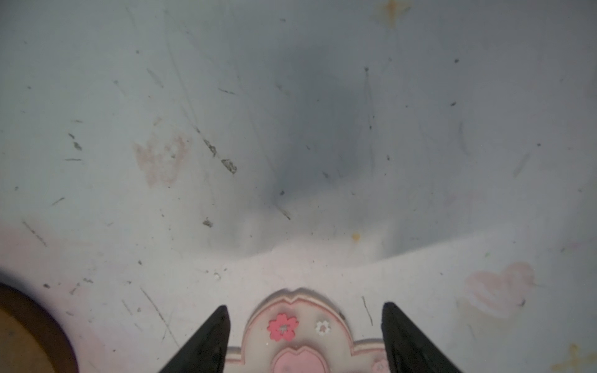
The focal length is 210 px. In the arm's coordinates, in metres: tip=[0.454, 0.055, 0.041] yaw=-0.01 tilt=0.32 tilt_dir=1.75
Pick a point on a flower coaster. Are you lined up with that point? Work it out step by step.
Flower coaster: pixel (300, 325)
Spot straight below the gripper: (303, 282)
Offset right in the picture ≈ -0.002 m
Offset up in the picture ≈ -0.026 m
Picture right, in the arm's axes = (cos(yaw), sin(yaw)) = (cos(-0.01), sin(-0.01)) = (1.000, -0.010)
Picture up, in the arm's axes = (-sin(yaw), cos(yaw)) = (0.010, 1.000)
Move = offset right · picture right + offset up · picture up = -0.002 · (1.000, -0.010) + (-0.026) · (0.010, 1.000) = (-0.002, -0.026) m
Target = tip + move = (0.454, 0.055) + (-0.002, -0.026) = (0.452, 0.029) m
Length of the move = √((-0.002)² + (-0.026)²) = 0.026 m
Lined up (within 0.02 m)? 0.026 ≥ 0.02, so no
